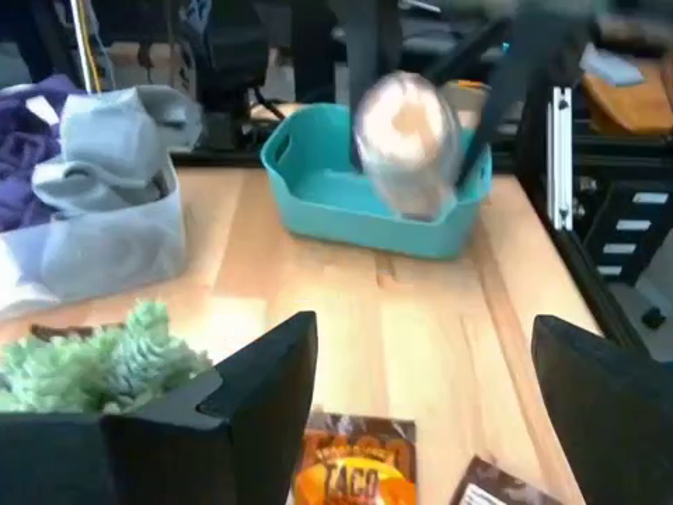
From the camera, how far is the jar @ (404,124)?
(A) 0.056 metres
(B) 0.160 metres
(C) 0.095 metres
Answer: B
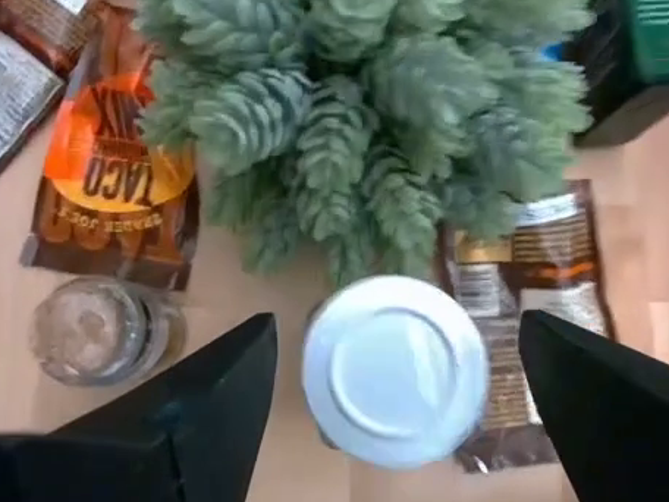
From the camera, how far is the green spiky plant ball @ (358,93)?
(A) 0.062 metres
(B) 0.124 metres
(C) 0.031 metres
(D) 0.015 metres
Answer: B
